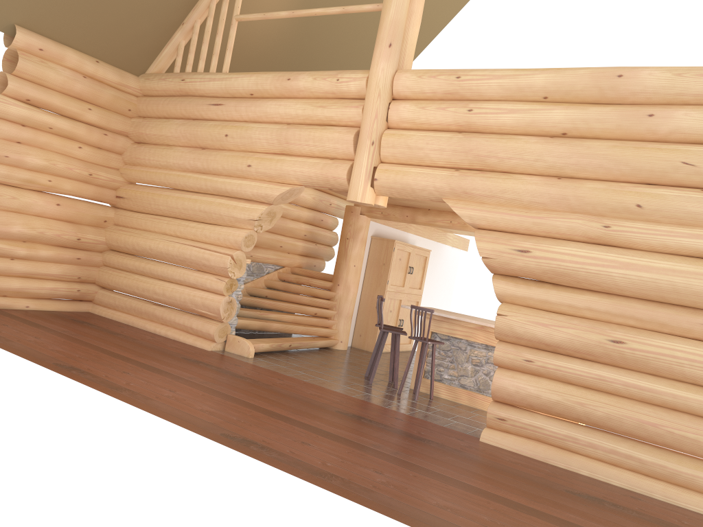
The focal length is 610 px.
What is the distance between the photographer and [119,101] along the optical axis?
35.5 feet

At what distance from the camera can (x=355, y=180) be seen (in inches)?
328

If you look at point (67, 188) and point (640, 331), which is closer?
point (640, 331)

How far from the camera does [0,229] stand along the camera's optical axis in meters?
9.48

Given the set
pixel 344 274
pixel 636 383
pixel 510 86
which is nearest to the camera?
pixel 636 383

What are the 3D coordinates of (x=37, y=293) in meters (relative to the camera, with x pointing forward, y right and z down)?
(10.21, -5.27, 0.50)

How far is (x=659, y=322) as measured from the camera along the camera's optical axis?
6376 millimetres

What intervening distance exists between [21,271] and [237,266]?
3598mm

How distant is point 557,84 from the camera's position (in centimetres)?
714

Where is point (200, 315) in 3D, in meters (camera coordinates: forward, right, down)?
(9.97, -2.48, 0.85)

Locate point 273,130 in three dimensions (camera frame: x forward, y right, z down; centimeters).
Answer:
(929, -119, -203)

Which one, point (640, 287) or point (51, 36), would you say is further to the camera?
point (51, 36)

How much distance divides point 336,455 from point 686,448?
3523 millimetres

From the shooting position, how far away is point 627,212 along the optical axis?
660 cm

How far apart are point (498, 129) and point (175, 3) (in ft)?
20.6

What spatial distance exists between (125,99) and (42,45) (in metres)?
1.66

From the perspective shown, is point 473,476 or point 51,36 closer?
point 473,476

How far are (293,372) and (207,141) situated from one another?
13.4 ft

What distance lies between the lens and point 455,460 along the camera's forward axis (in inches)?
241

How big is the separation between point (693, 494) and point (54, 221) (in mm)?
9870

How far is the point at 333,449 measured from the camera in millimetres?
5709

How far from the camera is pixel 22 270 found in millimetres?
9937

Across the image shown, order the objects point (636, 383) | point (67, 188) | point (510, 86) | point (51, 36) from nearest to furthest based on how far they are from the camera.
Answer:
point (636, 383) → point (510, 86) → point (51, 36) → point (67, 188)
